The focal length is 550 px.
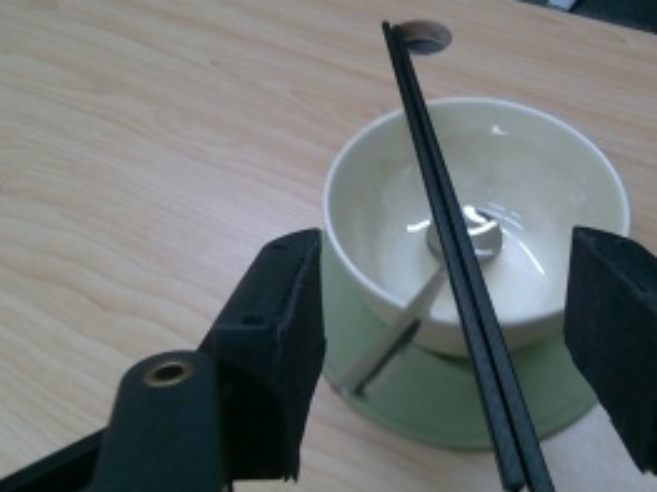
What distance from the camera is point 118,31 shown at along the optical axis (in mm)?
453

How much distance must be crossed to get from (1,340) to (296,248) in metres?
0.248

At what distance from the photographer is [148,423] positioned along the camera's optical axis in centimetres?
6.0

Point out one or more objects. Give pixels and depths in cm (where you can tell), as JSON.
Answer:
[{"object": "green saucer", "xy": [433, 400], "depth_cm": 23.2}, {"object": "black chopsticks", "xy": [458, 268]}, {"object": "cream bowl", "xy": [545, 208], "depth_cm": 25.1}]

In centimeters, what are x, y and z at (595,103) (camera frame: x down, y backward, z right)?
(-9.5, -34.0, 17.8)

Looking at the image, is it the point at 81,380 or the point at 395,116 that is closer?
the point at 395,116

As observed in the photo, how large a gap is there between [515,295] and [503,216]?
43 mm

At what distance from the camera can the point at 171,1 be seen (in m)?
0.475

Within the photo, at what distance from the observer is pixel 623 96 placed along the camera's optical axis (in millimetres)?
341

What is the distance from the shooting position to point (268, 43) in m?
0.421

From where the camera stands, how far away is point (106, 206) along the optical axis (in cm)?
33.4

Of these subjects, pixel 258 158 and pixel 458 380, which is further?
pixel 258 158

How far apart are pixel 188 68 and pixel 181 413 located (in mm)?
390

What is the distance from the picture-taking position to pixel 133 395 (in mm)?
64

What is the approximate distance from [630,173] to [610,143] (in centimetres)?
2.7

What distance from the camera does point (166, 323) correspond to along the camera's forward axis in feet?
0.916

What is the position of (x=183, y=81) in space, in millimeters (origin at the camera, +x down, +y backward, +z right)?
(-119, -403, -102)

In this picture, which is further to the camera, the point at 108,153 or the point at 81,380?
the point at 108,153
